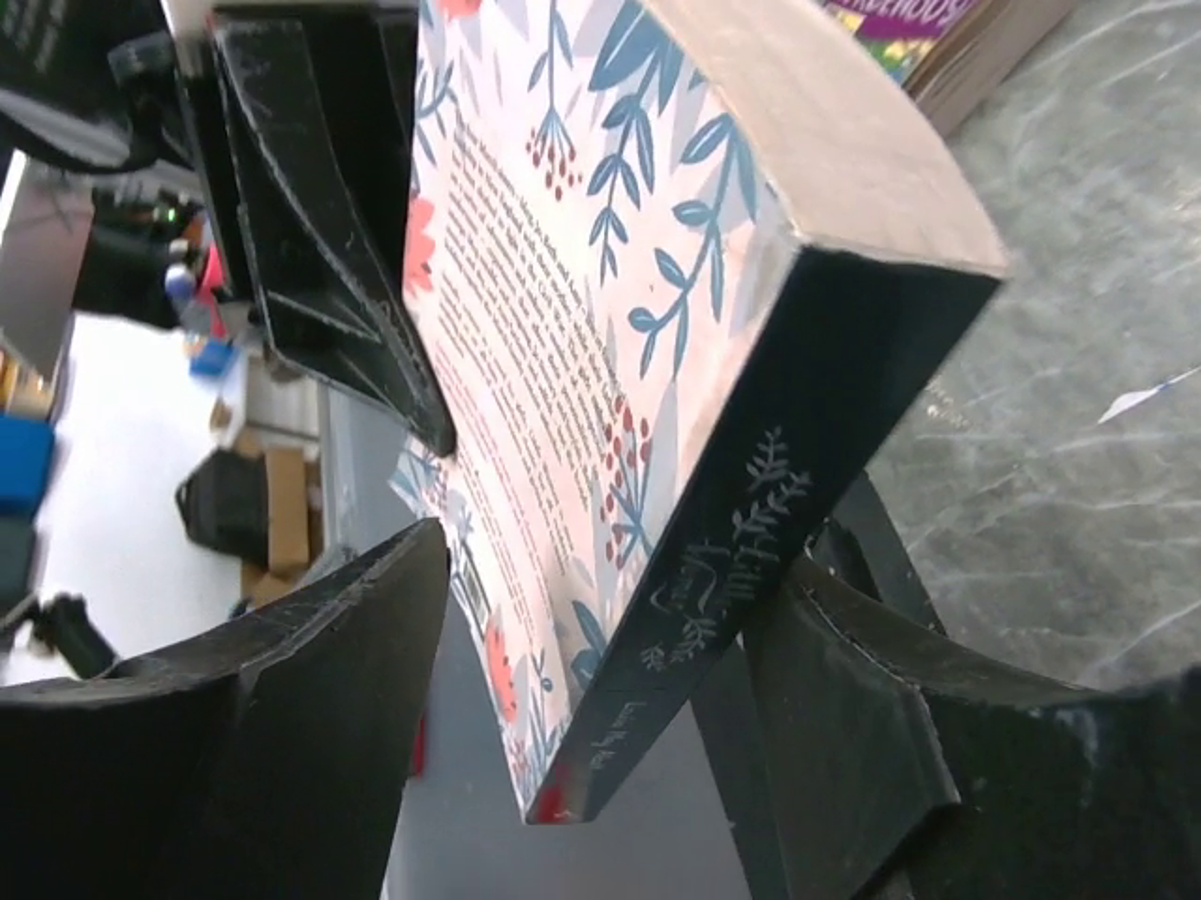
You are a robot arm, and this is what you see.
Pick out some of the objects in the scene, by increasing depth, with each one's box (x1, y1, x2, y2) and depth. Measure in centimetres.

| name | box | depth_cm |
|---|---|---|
| blue box | [0, 414, 54, 516] | 198.7 |
| black bag | [176, 450, 268, 568] | 209.4 |
| cardboard box | [263, 446, 312, 579] | 214.3 |
| cardboard box | [240, 561, 266, 596] | 222.4 |
| cardboard box | [233, 429, 263, 459] | 234.6 |

